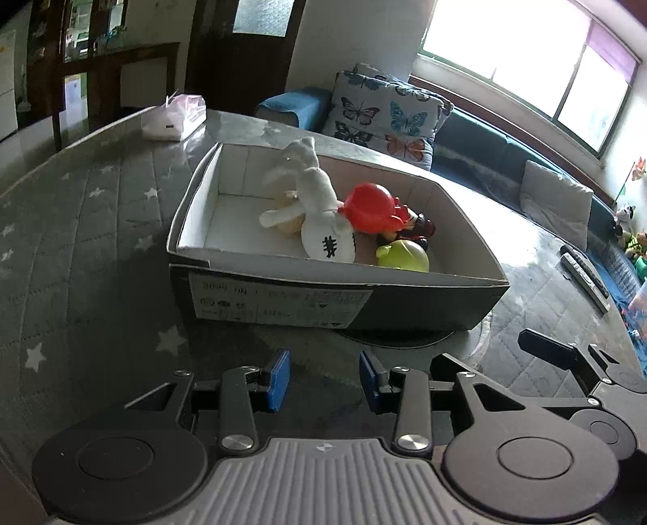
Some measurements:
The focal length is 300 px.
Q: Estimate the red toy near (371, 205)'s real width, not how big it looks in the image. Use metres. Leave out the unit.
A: 0.059
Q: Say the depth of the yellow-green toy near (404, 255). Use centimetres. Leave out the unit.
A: 25.9
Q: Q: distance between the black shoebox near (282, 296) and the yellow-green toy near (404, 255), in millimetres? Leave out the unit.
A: 121
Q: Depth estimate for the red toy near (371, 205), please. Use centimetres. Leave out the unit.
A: 26.7
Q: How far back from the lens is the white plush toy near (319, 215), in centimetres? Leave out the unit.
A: 26.2
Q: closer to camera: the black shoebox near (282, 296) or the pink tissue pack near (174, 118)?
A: black shoebox
